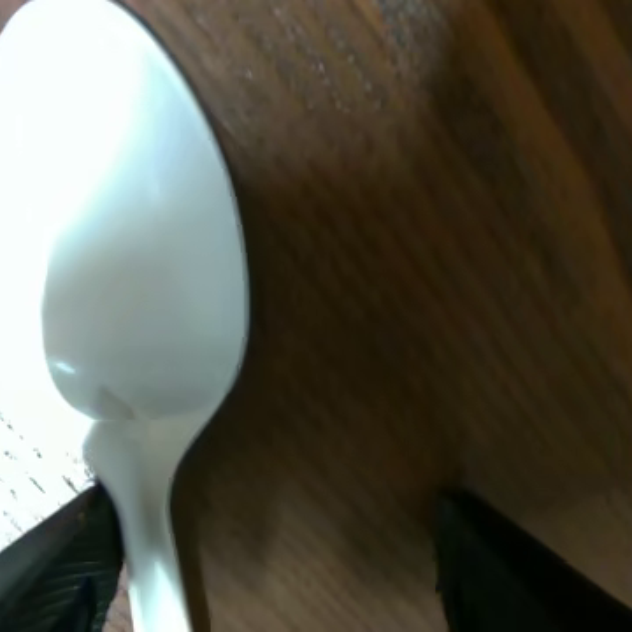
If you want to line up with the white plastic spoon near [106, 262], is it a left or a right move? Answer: left
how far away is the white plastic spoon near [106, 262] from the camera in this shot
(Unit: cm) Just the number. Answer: 8
